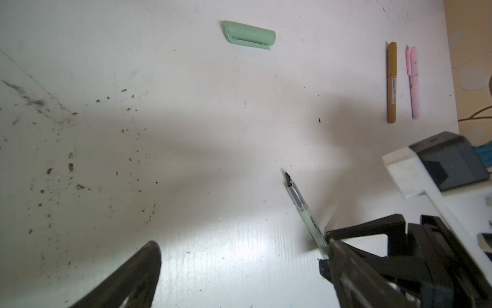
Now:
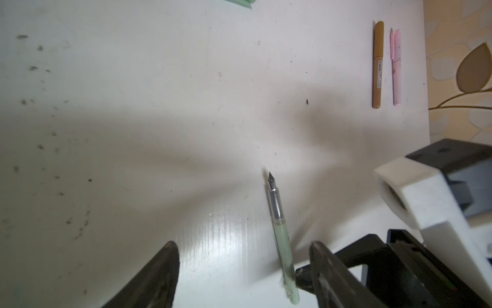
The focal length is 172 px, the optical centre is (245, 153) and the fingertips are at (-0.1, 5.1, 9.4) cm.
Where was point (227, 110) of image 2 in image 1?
[250, 130]
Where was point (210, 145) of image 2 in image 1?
[238, 157]
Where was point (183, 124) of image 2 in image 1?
[217, 142]
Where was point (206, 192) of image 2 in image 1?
[234, 194]
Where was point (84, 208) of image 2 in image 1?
[152, 202]
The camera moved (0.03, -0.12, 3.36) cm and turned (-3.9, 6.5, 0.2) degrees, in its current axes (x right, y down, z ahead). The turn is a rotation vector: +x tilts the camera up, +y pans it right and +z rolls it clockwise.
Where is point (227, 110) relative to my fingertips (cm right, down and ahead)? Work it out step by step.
Match in image 1: (250, 130)
Lens distortion: small
Corrected for the turn = (250, 130) rotated by (3.9, -6.5, -0.2) degrees = (230, 118)
Shift in y = 118 - 110 = 8 px, too small to triangulate
Depth: about 14.0 cm
Right of the camera: about -1.5 cm
Down from the camera: about -3.3 cm
Offset = (right, down, depth) - fingertips = (-1.5, -3.3, 14.0) - (-0.1, 5.1, 9.4) = (-1.4, -8.4, 4.6) cm
Is that point where the fingertips would close? no
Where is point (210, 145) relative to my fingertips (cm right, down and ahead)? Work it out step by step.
Match in image 1: (238, 157)
Lens distortion: small
Corrected for the turn = (238, 157) rotated by (3.9, -6.5, -0.2) degrees = (218, 145)
Shift in x = 218 - 210 = 8 px, too small to triangulate
Depth: about 13.2 cm
Right of the camera = (x - centre x) * depth / focal length = (210 - 245) * 13.2 / 172 = -2.7 cm
Down from the camera = (y - centre y) * depth / focal length = (145 - 153) * 13.2 / 172 = -0.6 cm
Offset = (right, down, depth) - fingertips = (-2.7, -0.6, 13.2) - (-0.1, 5.1, 9.4) = (-2.6, -5.7, 3.8) cm
Is that point where the fingertips would close? no
